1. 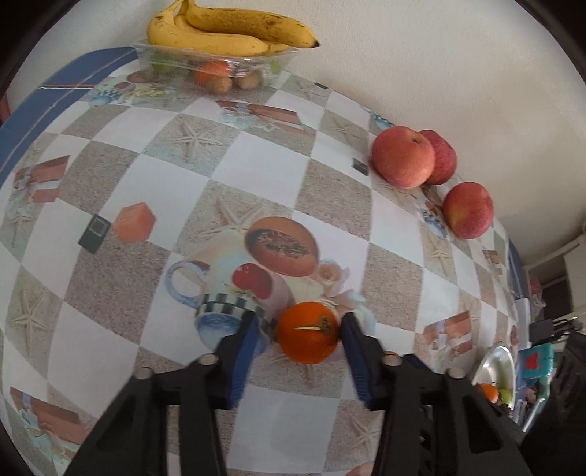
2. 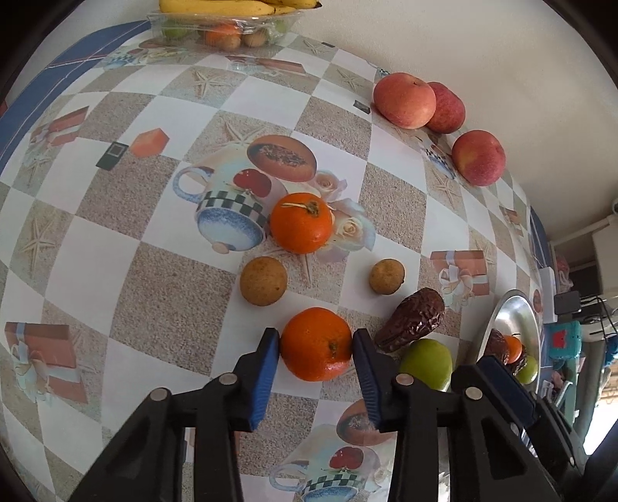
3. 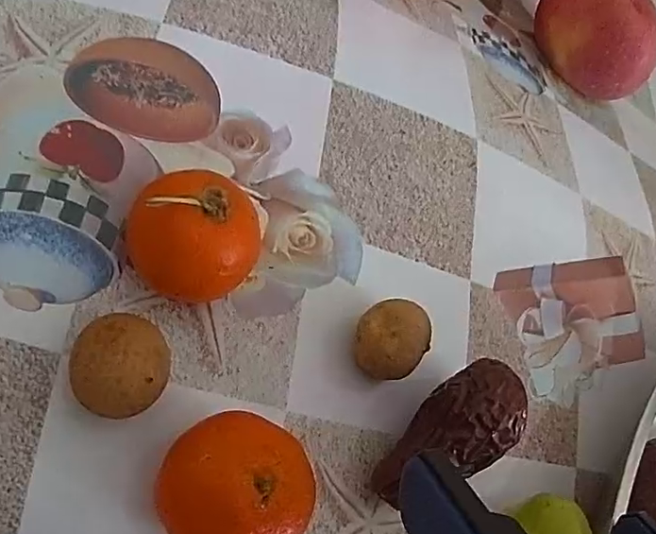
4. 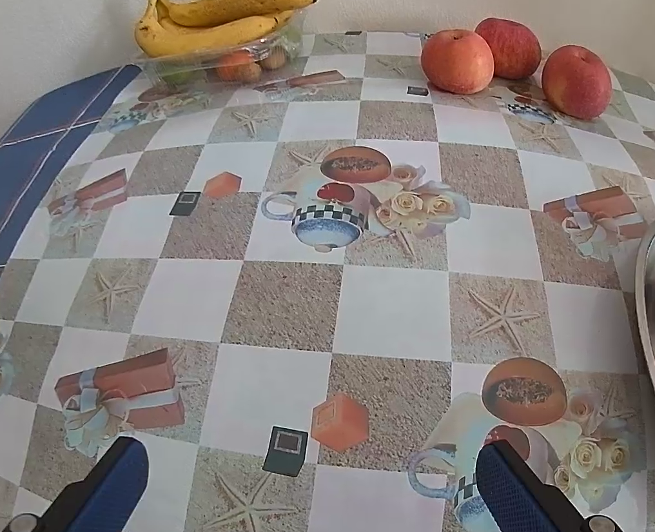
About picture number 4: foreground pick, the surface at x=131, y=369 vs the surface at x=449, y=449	The surface at x=449, y=449.
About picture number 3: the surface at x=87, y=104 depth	16.9 centimeters.
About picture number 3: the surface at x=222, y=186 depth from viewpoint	14.8 centimeters.
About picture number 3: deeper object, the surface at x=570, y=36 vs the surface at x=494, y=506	The surface at x=570, y=36.
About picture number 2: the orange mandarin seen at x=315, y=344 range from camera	10.8 centimeters.
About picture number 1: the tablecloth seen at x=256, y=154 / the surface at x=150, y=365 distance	17.1 centimeters.
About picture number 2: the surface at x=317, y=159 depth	16.8 centimeters.
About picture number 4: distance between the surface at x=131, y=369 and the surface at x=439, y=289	19.7 centimeters.
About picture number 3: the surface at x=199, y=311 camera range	16.3 centimeters.
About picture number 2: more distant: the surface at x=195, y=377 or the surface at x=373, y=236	The surface at x=373, y=236.
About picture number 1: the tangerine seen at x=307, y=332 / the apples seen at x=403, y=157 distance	18.6 centimeters.
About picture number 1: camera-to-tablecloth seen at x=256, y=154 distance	16.9 centimeters.
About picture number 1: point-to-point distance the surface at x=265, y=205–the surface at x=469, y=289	25.3 centimeters.
